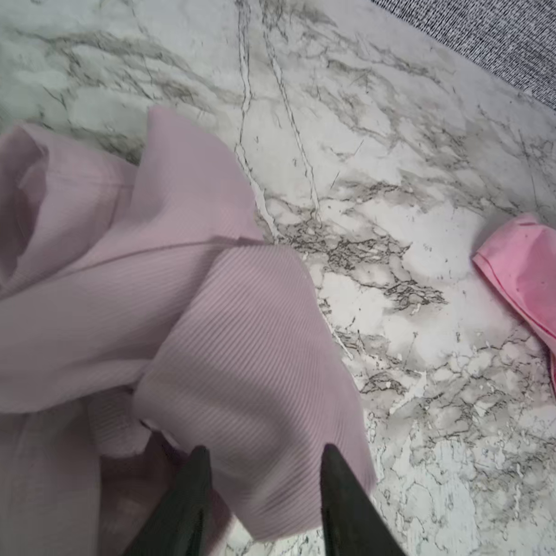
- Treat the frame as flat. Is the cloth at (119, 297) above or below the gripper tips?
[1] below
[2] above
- 2
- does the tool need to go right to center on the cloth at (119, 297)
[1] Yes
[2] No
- 2
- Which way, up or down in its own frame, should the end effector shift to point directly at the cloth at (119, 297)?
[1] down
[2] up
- 2
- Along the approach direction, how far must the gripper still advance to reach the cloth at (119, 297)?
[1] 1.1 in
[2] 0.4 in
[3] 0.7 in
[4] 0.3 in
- 1
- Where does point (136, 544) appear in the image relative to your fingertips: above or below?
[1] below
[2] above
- 1
